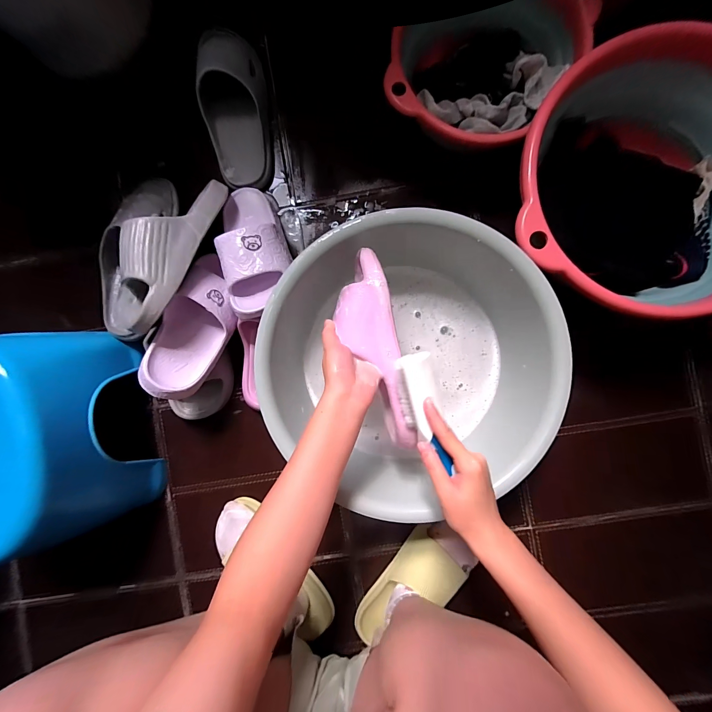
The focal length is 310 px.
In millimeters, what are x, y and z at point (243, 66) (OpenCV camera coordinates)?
(-180, -464, 505)

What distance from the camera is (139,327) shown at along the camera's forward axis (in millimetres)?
411

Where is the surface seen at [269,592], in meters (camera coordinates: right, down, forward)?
(-0.073, 0.201, 0.267)

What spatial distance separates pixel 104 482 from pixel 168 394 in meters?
0.170

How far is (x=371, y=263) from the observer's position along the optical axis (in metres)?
0.376

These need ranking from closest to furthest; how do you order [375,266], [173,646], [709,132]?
[173,646] → [375,266] → [709,132]

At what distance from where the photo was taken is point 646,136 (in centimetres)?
48.2

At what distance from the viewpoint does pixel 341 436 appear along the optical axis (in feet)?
1.065

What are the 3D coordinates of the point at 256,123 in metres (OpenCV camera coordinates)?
(-0.166, -0.386, 0.523)

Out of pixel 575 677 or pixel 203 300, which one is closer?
pixel 575 677

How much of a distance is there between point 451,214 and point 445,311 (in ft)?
0.515

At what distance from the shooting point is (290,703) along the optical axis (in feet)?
1.109

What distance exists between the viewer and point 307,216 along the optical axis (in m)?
0.546

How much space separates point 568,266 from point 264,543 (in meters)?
0.464

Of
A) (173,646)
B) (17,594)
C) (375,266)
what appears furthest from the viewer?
(17,594)

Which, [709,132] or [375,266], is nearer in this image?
[375,266]

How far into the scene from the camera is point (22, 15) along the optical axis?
457 millimetres

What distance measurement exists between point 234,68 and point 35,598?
0.994m

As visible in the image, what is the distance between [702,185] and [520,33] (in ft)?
1.175

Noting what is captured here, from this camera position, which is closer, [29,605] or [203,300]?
[203,300]

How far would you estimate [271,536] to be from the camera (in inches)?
11.56

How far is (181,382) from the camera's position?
447 mm

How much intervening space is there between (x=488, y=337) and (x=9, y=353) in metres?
0.662
